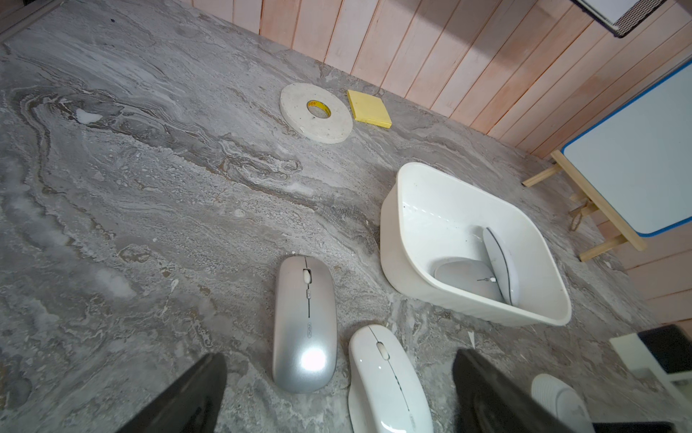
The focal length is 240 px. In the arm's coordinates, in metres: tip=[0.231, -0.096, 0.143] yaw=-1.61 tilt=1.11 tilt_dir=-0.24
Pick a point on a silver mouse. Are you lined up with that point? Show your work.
Silver mouse: at (304, 364)
Spot straight below the gripper: (284, 379)
Error right in the image ≈ 0.013 m
Error up in the image ≈ 0.010 m
Image right, in the arm's axes = (cos(yaw), sin(yaw)) = (cos(-1.61), sin(-1.61)) = (-0.039, -0.999)
Image up, in the arm's axes = (-sin(yaw), cos(yaw)) = (0.999, -0.039)
Move = error right × image right + error up × image up = 0.013 × (-0.039, -0.999) + 0.010 × (0.999, -0.039) = (0.009, -0.013) m
New position = tip + move = (0.231, -0.096) + (0.009, -0.013) = (0.240, -0.109) m
Length of the move = √(0.009² + (-0.013)²) = 0.016 m
Lined up (within 0.02 m)? 0.016 < 0.02, so yes
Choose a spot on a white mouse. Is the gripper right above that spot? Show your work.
White mouse: at (387, 403)
Spot straight below the gripper: (284, 379)
Error right in the image ≈ 0.079 m
Error up in the image ≈ -0.014 m
Image right, in the arm's axes = (cos(yaw), sin(yaw)) = (cos(-1.61), sin(-1.61)) = (-0.039, -0.999)
Image up, in the arm's axes = (-sin(yaw), cos(yaw)) = (0.999, -0.039)
Move = error right × image right + error up × image up = 0.079 × (-0.039, -0.999) + (-0.014) × (0.999, -0.039) = (-0.017, -0.078) m
New position = tip + move = (0.231, -0.096) + (-0.017, -0.078) = (0.214, -0.174) m
Length of the move = √((-0.017)² + (-0.078)²) = 0.080 m
Lined up (within 0.02 m)? 0.080 ≥ 0.02, so no
